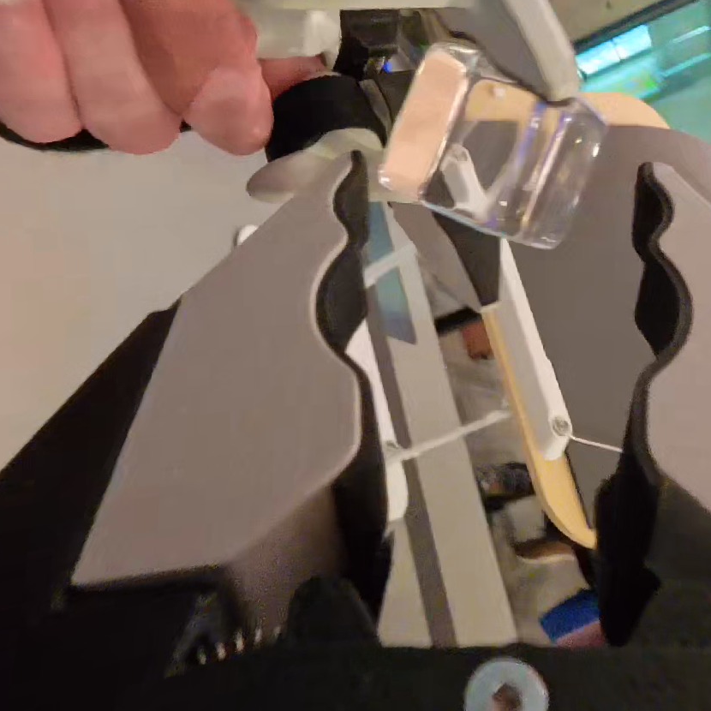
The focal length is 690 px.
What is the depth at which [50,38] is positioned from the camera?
6.60 inches

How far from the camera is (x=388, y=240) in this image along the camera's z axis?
2.544ft

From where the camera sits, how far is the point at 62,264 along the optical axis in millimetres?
380

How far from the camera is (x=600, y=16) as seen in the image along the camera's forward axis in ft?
11.754

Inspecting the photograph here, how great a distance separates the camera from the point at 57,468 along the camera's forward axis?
8.2cm

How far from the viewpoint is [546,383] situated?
0.417 m

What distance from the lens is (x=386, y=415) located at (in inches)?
24.60
